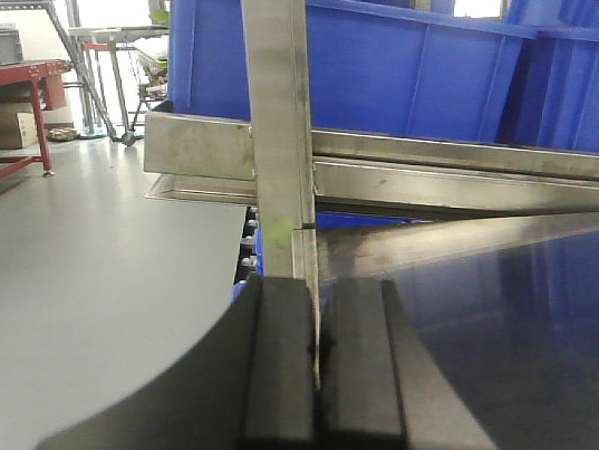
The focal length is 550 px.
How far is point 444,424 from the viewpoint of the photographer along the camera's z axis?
7.4cm

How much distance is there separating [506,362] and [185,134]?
41.6 centimetres

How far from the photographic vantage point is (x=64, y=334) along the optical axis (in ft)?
5.39

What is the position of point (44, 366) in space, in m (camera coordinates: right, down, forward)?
(-0.667, 0.369, 1.482)

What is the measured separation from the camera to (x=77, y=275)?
2.03 meters

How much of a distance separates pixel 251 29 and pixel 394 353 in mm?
492

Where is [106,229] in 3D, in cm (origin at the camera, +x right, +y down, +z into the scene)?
(-86.1, 1.9, 248.9)

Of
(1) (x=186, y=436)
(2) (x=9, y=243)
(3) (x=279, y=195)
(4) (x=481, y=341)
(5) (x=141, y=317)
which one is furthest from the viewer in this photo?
(2) (x=9, y=243)

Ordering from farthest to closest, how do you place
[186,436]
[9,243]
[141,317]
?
[9,243] → [141,317] → [186,436]

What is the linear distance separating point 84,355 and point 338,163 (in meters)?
1.19

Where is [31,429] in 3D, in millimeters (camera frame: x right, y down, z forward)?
(-588, 448, 1255)

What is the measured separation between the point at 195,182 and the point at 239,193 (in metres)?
0.06

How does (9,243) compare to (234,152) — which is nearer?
(234,152)

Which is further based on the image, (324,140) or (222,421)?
(324,140)

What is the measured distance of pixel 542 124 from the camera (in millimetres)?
683

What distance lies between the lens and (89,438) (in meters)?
0.07

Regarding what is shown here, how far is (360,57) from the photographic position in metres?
0.68

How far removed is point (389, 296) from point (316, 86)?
0.61 meters

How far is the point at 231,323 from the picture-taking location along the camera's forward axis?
0.10m

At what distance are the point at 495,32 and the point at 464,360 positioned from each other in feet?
1.53

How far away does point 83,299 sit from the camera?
6.070 ft

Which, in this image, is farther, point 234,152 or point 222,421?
point 234,152

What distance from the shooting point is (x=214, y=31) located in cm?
65.0
